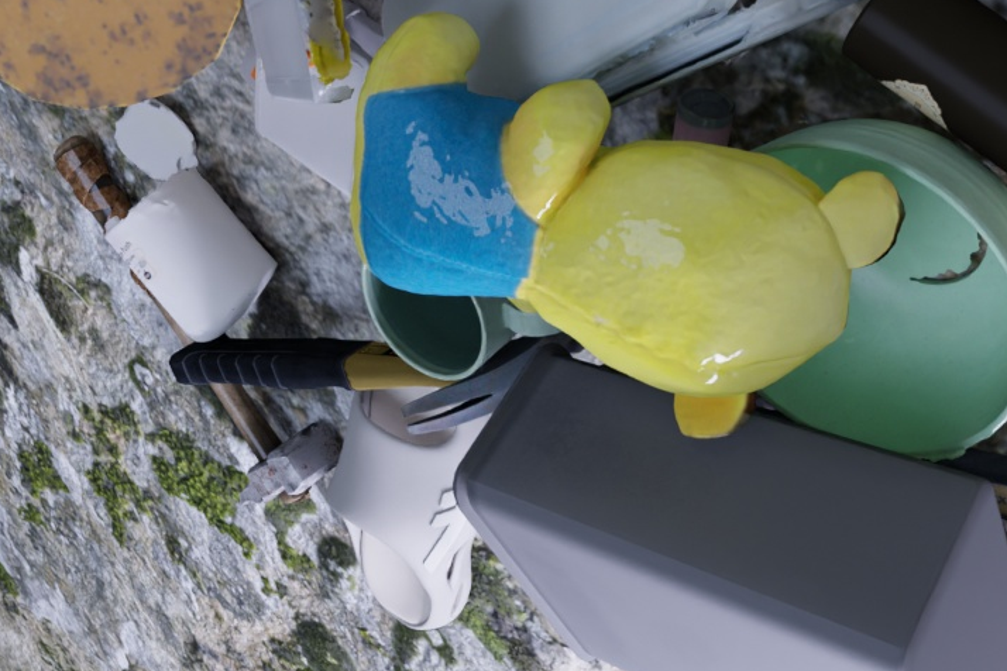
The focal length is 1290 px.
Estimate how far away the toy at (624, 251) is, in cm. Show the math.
Opposite edges: (356, 139), (847, 324)
Physical size parallel to the image plane ≈ 20.9 cm
Size in the image = sqrt((847 - 356)^2 + (324 - 139)^2) = 525 px
Distance = focal length * physical size / size in the image = 1290 * 20.9 / 525 = 51.4 cm
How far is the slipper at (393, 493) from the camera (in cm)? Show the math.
Opposite edges: (429, 388), (411, 628)
Physical size parallel to the image plane ≈ 16.4 cm
Size in the image = sqrt((429 - 411)^2 + (628 - 388)^2) = 241 px
Distance = focal length * physical size / size in the image = 1290 * 16.4 / 241 = 87.8 cm
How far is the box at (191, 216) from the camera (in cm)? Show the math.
Opposite edges: (115, 126), (241, 319)
Physical size parallel to the image plane ≈ 15.6 cm
Size in the image = sqrt((241 - 115)^2 + (319 - 126)^2) = 230 px
Distance = focal length * physical size / size in the image = 1290 * 15.6 / 230 = 87.5 cm
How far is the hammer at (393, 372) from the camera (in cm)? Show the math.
Opposite edges: (175, 354), (582, 351)
Physical size parallel to the image plane ≈ 24.7 cm
Size in the image = sqrt((582 - 175)^2 + (354 - 351)^2) = 407 px
Distance = focal length * physical size / size in the image = 1290 * 24.7 / 407 = 78.3 cm
